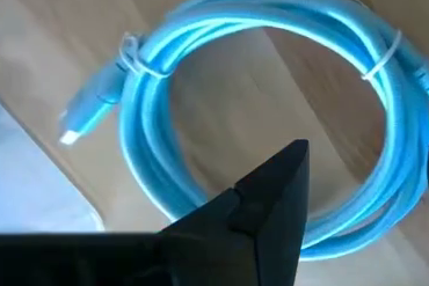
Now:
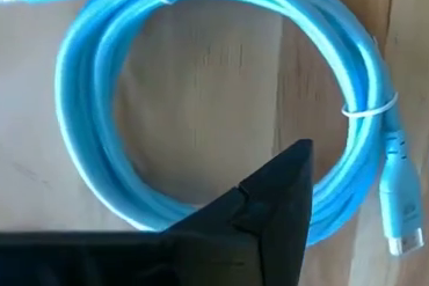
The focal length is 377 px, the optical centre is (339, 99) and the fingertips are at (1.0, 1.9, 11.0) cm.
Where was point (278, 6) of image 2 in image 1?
[243, 24]
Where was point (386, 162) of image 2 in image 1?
out of view
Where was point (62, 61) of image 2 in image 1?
[129, 159]
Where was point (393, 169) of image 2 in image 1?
out of view
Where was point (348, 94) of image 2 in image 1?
[352, 60]
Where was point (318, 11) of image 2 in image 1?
[277, 6]
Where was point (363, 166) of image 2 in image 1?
[407, 119]
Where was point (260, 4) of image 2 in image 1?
[230, 31]
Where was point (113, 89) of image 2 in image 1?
[180, 159]
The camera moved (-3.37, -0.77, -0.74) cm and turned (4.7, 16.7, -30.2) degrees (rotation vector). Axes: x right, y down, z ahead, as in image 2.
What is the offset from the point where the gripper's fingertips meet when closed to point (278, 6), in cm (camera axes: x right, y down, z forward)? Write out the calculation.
Match in image 1: (243, 24)
Lens distortion: small
Without the rotation = (243, 24) rotated by (-4.7, -16.7, 30.2) degrees = (172, -23)
Parallax in x = 172 − 278 = -106 px
Pixels from centre = 172 − 339 = -167 px
Depth = (focal length × move right − pixels from centre × move ahead) ÷ parallax = (377 × (-3.37) − (-167) × (-0.74)) ÷ (-106) = (-1270.49 − 123.58) ÷ (-106) = -1394.07 ÷ (-106) = 13.2 cm
Right of the camera = (x − centre x) × depth ÷ focal length = (278 − 339) × 13.2 ÷ 377 = -2.1 cm
Down from the camera = (y − centre y) × depth ÷ focal length = (6 − 99) × 13.2 ÷ 377 = -3.3 cm
Offset = (right, down, depth) − fingertips = (-2.1, -3.3, 13.2) − (1.0, 1.9, 11.0) = (-3.1, -5.2, 2.2) cm
Would the fingertips close on that exact spot? no
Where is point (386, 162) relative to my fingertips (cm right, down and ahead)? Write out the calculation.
Match in image 1: out of view, so can't triangulate
Estimated depth ≈ 15.7 cm
Right of the camera = (x − centre x) × depth ÷ focal length = (386 − 339) × 15.7 ÷ 377 = 2.0 cm
Down from the camera = (y − centre y) × depth ÷ focal length = (162 − 99) × 15.7 ÷ 377 = 2.6 cm
Offset = (right, down, depth) − fingertips = (2.0, 2.6, 15.7) − (1.0, 1.9, 11.0) = (1.0, 0.7, 4.7) cm
Would the fingertips close on that exact spot? no
